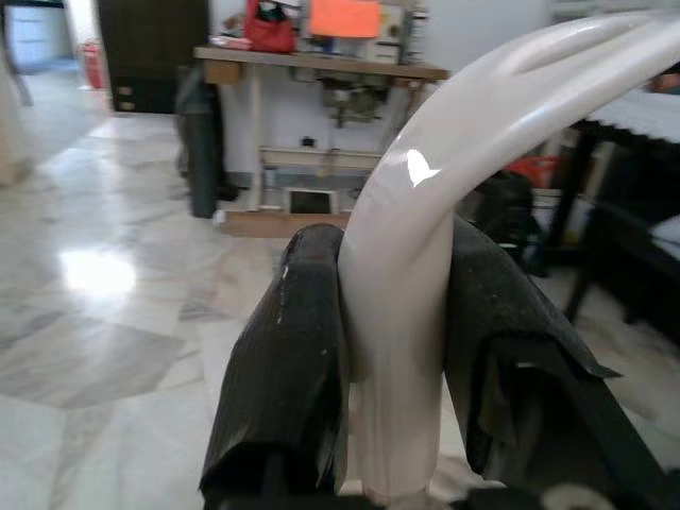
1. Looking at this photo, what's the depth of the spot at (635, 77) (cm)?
The spot at (635, 77) sits about 7.1 centimetres away.
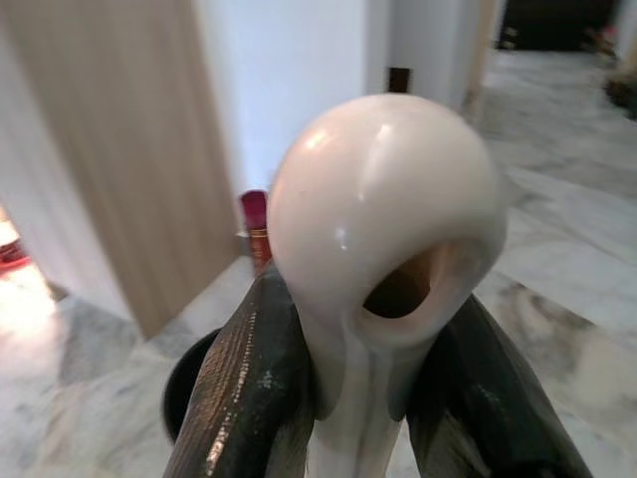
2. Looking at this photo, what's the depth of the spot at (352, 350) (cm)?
The spot at (352, 350) sits about 5.9 centimetres away.
